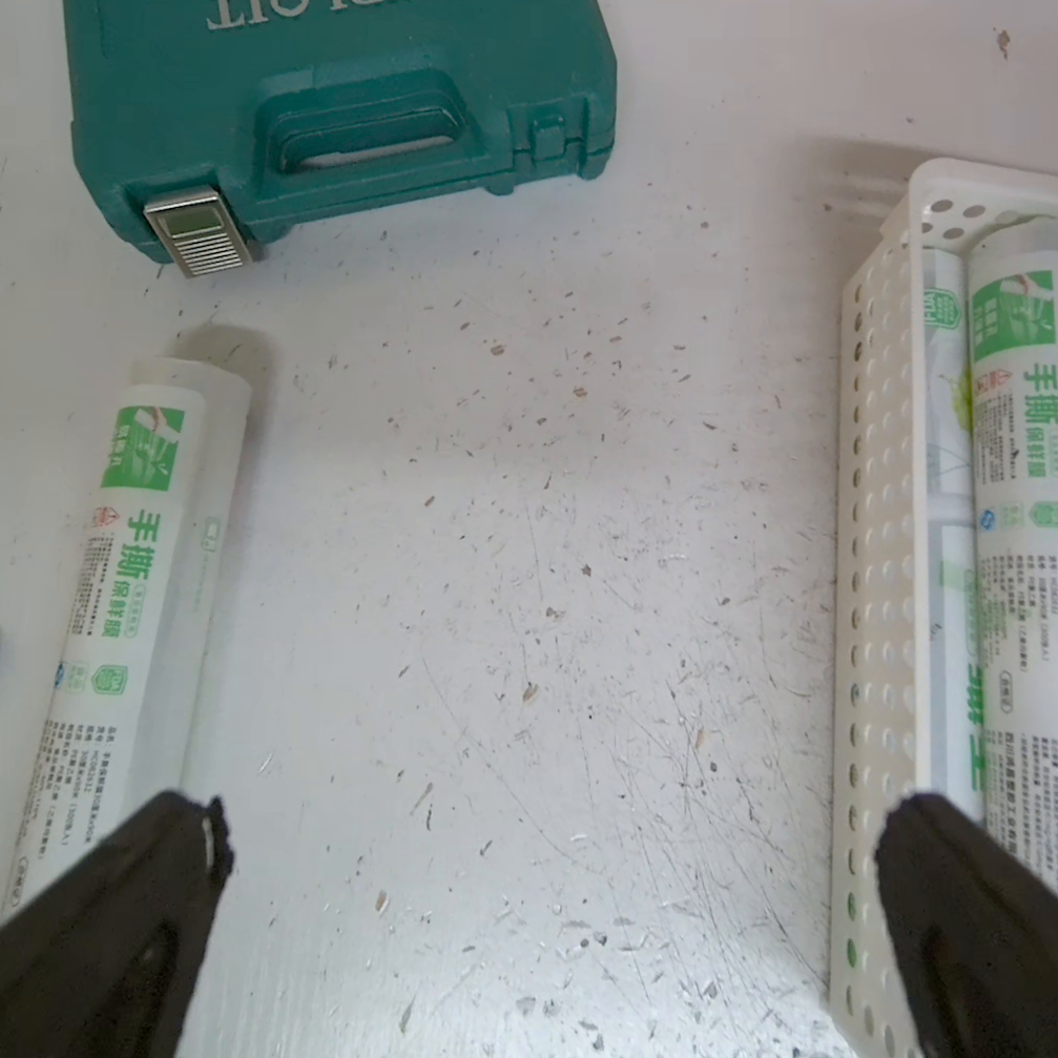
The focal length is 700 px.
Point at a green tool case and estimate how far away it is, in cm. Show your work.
Pixel: (339, 41)
Edge pixels: (69, 72), (598, 8)
Size in the image = √((598 - 69)² + (72 - 8)²) = 533 px
Actual size ≈ 23.9 cm
Depth = focal length · actual size / size in the image = 700 · 23.9 / 533 = 31.4 cm
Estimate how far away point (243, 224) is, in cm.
32.2
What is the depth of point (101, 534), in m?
0.264
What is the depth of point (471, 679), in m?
0.304
